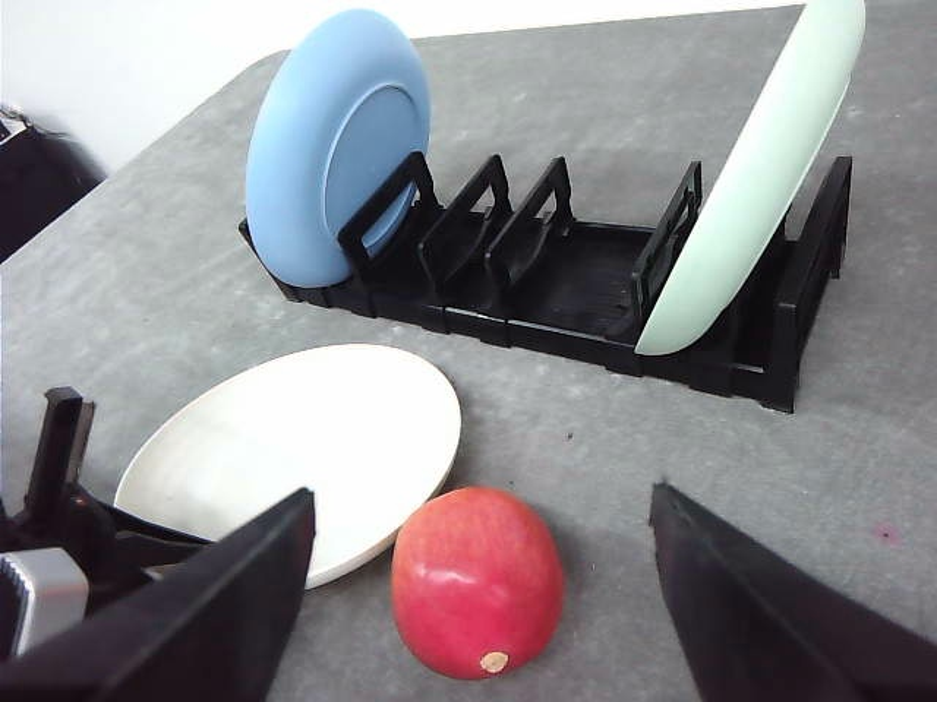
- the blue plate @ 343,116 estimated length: 17.3 cm.
